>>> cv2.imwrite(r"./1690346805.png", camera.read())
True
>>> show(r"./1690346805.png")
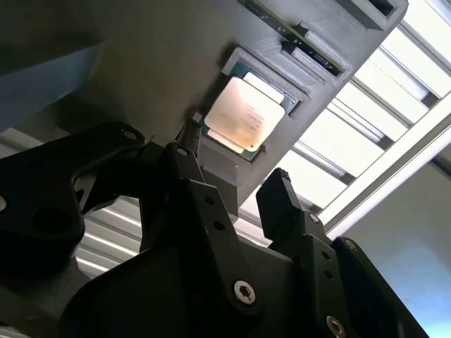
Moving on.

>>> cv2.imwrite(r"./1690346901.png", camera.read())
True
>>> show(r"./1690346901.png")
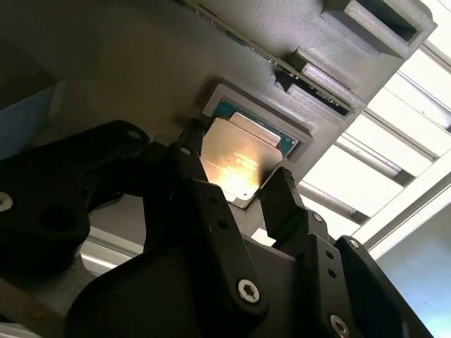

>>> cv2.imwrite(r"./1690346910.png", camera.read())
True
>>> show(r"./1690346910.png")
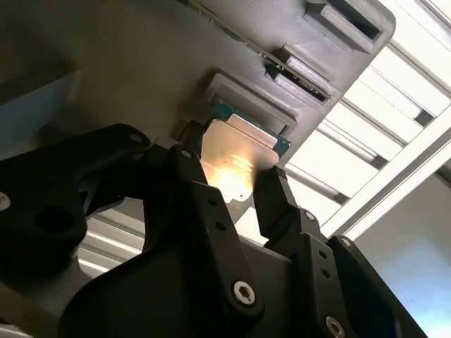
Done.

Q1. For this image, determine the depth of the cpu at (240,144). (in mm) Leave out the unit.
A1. 142

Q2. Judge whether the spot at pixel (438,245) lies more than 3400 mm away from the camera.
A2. No

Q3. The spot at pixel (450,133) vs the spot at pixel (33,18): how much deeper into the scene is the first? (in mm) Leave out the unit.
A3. 46

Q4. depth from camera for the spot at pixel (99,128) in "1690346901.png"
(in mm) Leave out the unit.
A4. 99

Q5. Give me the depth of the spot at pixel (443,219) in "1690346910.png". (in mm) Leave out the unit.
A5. 1325

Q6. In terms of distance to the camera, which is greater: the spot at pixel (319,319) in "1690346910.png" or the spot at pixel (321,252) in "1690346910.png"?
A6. spot at pixel (321,252) in "1690346910.png"

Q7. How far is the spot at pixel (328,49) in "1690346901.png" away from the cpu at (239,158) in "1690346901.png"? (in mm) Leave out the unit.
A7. 68

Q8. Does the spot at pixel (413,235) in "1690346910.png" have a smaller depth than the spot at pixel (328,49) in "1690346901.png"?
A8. No

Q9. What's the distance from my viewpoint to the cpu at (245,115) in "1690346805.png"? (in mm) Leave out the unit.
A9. 179

